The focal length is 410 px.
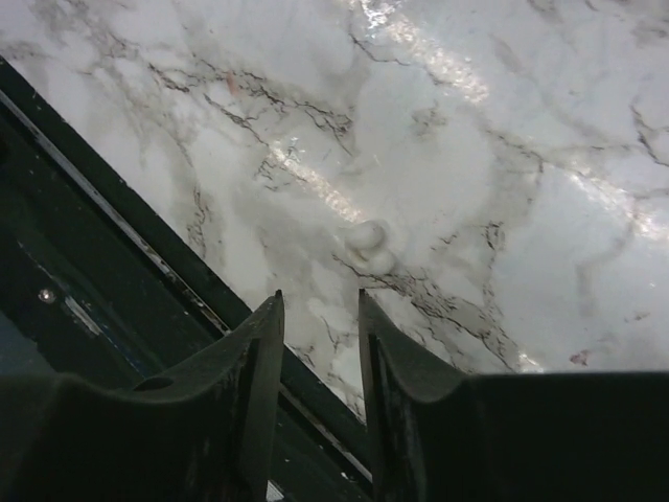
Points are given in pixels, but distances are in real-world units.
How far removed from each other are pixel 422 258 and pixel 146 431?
0.551 feet

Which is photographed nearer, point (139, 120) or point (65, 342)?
point (139, 120)

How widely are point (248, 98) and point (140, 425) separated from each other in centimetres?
19.9

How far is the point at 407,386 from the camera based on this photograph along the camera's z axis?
70 millimetres

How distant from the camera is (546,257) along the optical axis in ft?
0.605

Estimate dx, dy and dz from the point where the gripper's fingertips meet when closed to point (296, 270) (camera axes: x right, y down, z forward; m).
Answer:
(-0.016, -0.010, 0.077)

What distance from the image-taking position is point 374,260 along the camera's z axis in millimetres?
210

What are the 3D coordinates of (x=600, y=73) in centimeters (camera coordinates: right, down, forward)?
(10.7, -7.3, 16.5)

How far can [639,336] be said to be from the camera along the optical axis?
0.178m

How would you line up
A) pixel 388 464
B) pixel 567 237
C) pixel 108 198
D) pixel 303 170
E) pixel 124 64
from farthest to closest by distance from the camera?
1. pixel 108 198
2. pixel 124 64
3. pixel 303 170
4. pixel 567 237
5. pixel 388 464

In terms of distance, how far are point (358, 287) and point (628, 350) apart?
127 mm

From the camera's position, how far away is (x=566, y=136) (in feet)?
0.569

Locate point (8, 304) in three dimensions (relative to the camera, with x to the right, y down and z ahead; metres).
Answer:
(-0.247, 0.039, 0.305)

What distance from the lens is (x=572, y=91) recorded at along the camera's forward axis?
0.170 meters

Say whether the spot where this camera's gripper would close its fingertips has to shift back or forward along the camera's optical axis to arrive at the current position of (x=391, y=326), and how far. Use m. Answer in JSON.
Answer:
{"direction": "back", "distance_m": 0.036}

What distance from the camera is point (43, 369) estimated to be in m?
0.307

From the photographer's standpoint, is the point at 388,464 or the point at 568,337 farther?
the point at 568,337

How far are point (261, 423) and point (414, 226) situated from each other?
12.2 cm

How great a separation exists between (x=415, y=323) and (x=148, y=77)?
203mm

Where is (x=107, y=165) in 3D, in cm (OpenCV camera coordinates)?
(-14.6, -5.5, 25.8)

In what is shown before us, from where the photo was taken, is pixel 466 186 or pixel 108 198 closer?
pixel 466 186

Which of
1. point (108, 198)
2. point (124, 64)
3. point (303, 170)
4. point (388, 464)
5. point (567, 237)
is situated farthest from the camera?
point (108, 198)

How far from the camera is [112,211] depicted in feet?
0.868

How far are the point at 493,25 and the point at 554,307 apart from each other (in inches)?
5.03

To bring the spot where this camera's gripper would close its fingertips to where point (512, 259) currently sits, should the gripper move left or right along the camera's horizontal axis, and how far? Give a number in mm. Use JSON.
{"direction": "right", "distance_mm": 87}

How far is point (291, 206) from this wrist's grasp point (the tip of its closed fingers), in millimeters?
86

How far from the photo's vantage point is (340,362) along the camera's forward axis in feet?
0.749
